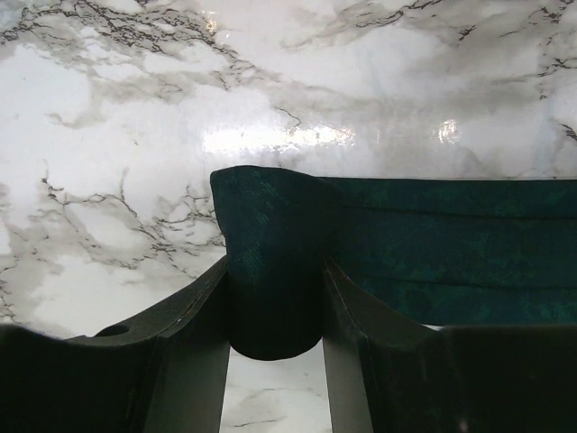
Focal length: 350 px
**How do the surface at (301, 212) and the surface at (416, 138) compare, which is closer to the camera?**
That would be the surface at (301, 212).

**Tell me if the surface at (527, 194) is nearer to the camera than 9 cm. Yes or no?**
no

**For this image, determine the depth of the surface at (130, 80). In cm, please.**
Somewhere near 19.0 cm.

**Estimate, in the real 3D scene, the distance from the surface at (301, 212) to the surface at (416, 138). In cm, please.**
Best guess: 8.0 cm.

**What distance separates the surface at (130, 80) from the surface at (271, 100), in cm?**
About 8.0 cm apart.

